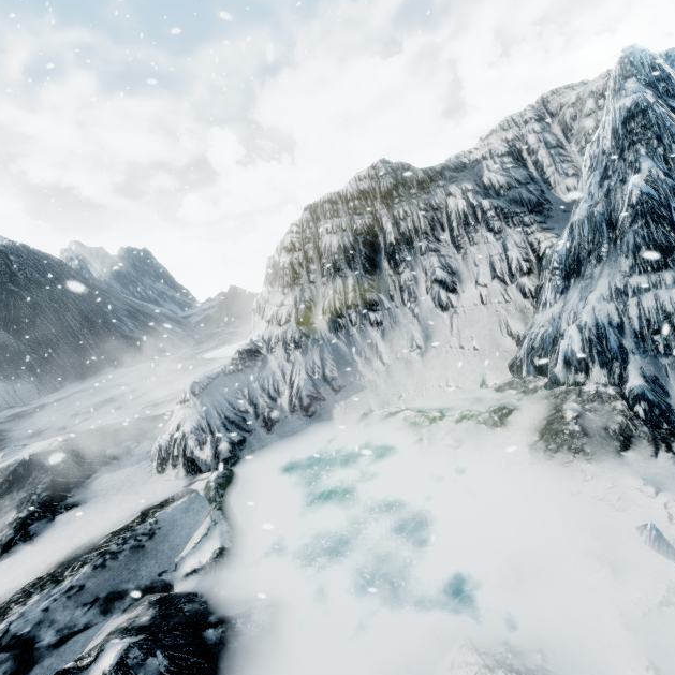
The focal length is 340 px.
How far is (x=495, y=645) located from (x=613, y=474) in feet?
6.58

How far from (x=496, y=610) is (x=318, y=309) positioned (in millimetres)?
6734

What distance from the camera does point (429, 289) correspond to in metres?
8.00

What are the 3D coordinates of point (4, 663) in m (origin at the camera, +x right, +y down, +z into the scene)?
(-2.69, 2.64, 2.77)

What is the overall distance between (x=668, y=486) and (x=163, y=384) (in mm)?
15020

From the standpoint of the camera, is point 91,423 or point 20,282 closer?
point 91,423

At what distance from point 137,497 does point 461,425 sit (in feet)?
17.2

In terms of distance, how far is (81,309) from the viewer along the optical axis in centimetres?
2377

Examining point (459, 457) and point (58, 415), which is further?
point (58, 415)

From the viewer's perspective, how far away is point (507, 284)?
7.38 metres

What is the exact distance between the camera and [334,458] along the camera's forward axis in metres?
5.40

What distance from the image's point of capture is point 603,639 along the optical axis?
224 cm

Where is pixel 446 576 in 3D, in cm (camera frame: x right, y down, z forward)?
(97, 212, 303)

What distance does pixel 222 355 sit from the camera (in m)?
19.9

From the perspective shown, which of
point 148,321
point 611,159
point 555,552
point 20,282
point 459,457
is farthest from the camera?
point 148,321

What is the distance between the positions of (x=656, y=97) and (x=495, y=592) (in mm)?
8345

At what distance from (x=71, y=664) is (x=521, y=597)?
3326 mm

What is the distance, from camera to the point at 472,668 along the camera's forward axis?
2.23 metres

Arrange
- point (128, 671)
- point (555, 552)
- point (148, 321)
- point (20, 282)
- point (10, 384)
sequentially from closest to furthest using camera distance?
point (128, 671)
point (555, 552)
point (10, 384)
point (20, 282)
point (148, 321)

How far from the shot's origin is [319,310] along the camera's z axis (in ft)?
27.9

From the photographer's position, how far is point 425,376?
6.59 m

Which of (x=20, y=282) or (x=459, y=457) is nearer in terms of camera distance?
(x=459, y=457)

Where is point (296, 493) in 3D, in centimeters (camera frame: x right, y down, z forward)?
(-57, 218, 479)
